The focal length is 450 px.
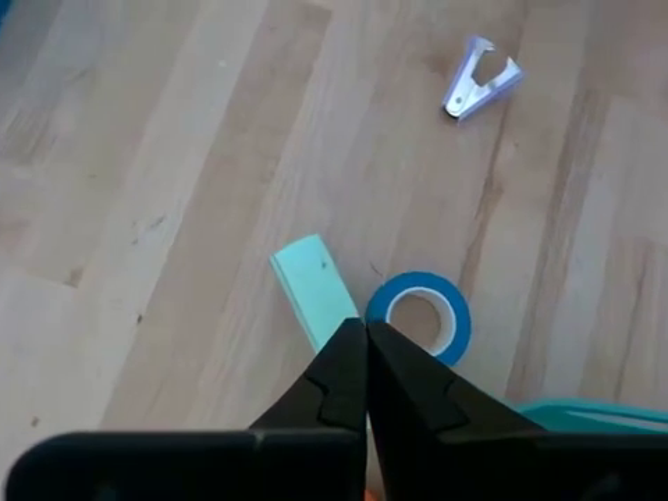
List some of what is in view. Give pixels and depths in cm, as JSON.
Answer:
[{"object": "pale stapler remover", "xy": [468, 92], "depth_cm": 31.6}, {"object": "mint-green block", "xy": [316, 287], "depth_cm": 24.1}, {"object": "blue tape roll", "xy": [419, 313], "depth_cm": 29.3}]

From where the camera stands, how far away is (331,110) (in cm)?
31.9

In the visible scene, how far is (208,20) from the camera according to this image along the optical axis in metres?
0.327

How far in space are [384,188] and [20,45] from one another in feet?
0.913

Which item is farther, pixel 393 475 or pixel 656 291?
pixel 656 291

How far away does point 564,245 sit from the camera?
31.1 cm

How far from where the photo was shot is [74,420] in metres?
0.265

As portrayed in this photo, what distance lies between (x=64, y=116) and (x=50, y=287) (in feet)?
0.390

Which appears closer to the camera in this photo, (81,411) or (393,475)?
(393,475)

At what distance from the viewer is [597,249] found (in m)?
0.312

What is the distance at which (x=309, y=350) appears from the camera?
284mm

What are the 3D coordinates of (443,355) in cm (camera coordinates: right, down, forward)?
(6.4, 6.2, 26.5)

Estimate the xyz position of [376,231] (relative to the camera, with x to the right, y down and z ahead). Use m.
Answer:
(0.028, -0.012, 0.303)

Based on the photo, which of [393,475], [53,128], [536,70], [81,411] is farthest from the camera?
[536,70]

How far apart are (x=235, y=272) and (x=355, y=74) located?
166mm

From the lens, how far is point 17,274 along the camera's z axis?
0.280 m

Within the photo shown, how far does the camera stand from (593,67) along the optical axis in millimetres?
342

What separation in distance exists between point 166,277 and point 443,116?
0.221 meters
